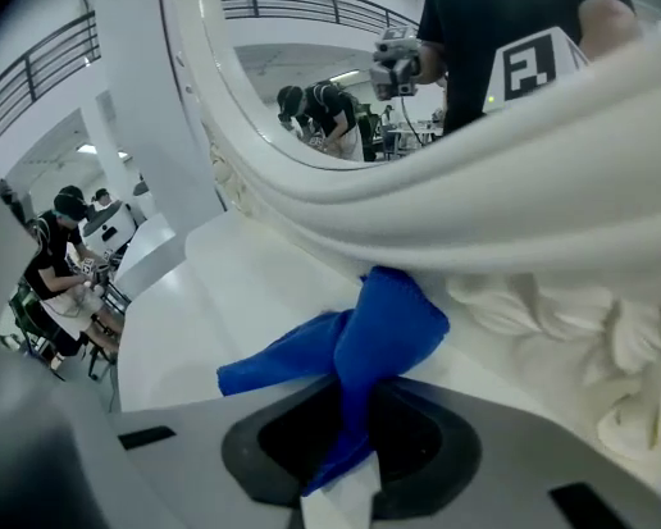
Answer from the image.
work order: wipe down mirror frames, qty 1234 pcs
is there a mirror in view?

yes, there is

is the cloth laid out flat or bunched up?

bunched up

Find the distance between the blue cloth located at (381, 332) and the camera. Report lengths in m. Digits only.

0.095

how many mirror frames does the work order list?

1234 pcs

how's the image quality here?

it's a bit soft and hazy, with a wide-angle look that bends the edges.

